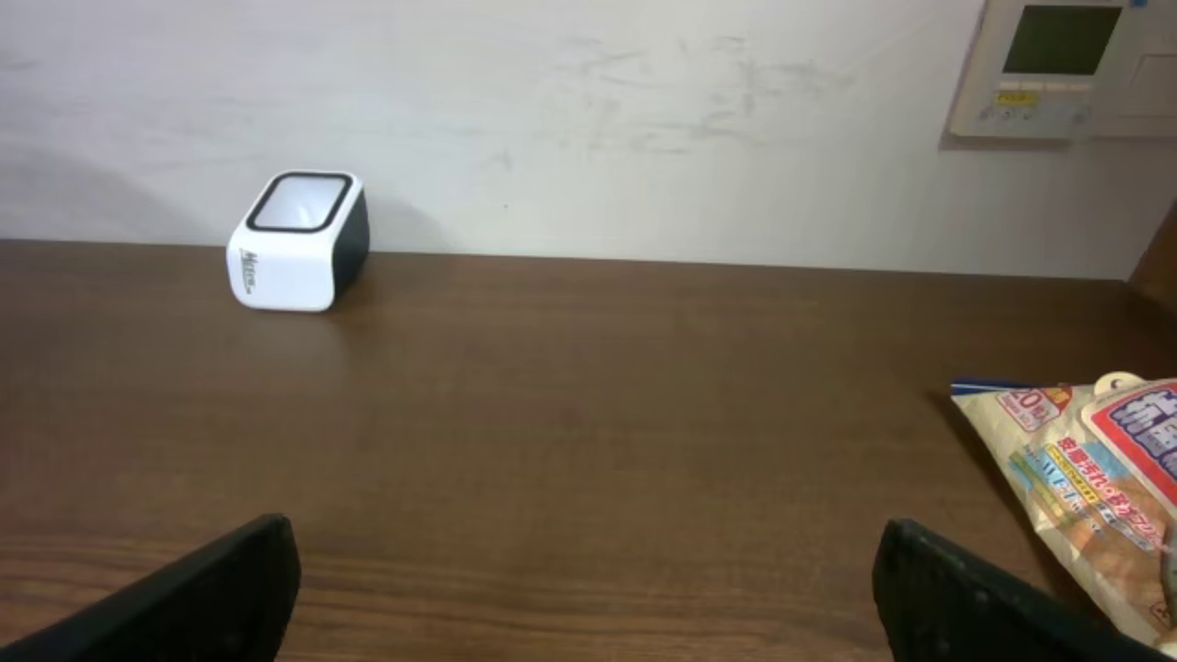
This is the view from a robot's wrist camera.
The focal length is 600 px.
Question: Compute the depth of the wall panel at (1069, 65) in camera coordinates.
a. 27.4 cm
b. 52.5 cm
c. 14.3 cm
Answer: b

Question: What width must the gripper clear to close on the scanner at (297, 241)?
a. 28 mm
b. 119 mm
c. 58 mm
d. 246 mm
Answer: b

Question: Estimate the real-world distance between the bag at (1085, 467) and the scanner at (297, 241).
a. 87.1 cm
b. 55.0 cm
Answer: b

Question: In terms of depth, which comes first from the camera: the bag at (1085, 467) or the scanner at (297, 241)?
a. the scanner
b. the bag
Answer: b

